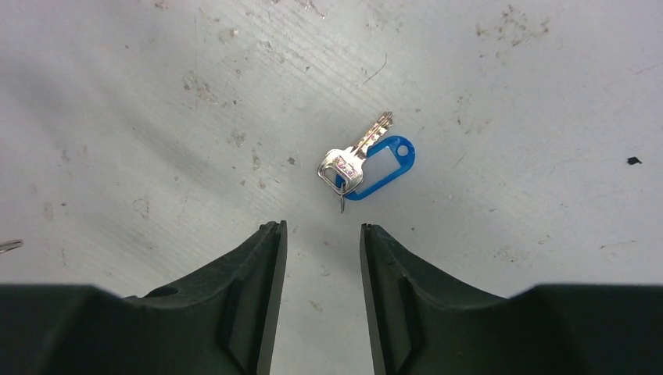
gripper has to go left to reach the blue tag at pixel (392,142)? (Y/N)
N

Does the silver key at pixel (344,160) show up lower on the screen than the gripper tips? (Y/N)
N

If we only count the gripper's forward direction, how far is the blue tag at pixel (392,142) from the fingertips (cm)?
6.0

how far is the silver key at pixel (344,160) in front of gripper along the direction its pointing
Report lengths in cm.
5.4

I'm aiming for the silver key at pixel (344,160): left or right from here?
right

